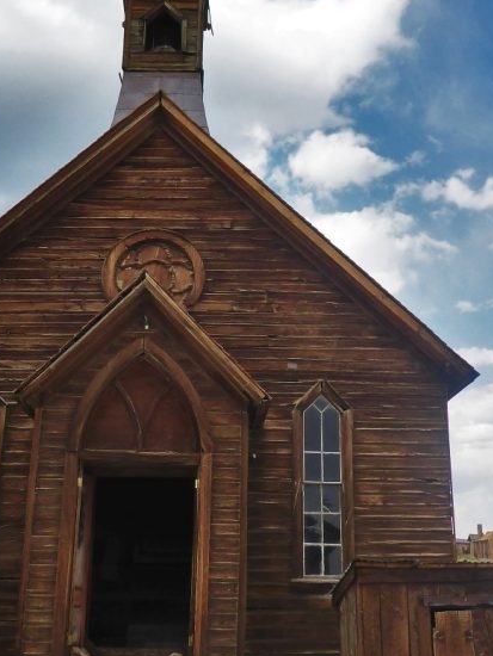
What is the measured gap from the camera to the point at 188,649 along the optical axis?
10.3 m

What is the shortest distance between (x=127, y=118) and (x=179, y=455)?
560 centimetres

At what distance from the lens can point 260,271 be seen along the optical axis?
1277 centimetres

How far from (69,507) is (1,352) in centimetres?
321

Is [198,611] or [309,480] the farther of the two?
[309,480]

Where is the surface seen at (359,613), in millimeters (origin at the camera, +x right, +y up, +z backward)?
(1148, -2889, -8985)

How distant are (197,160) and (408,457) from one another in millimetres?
5531

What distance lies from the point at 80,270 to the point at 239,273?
2.39 metres

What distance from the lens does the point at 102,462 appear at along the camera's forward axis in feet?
34.0

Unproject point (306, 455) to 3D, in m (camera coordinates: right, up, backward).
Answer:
(0.84, -1.79, -12.27)

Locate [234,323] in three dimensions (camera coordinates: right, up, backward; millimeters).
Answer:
(-181, 73, -12525)

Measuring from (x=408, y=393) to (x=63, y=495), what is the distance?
5.27m

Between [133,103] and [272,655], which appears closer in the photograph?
[272,655]

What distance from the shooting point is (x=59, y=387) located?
33.6 feet

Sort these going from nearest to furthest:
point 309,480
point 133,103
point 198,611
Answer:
1. point 198,611
2. point 309,480
3. point 133,103

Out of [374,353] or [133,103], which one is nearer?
[374,353]

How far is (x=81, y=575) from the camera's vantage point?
10.4m

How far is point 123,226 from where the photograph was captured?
12.8 metres

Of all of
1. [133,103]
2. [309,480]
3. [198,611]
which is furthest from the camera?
[133,103]

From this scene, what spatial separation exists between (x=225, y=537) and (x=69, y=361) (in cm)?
275

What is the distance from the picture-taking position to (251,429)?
11984 mm

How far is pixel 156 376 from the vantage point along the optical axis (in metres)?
10.6

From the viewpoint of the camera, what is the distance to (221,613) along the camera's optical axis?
32.3ft
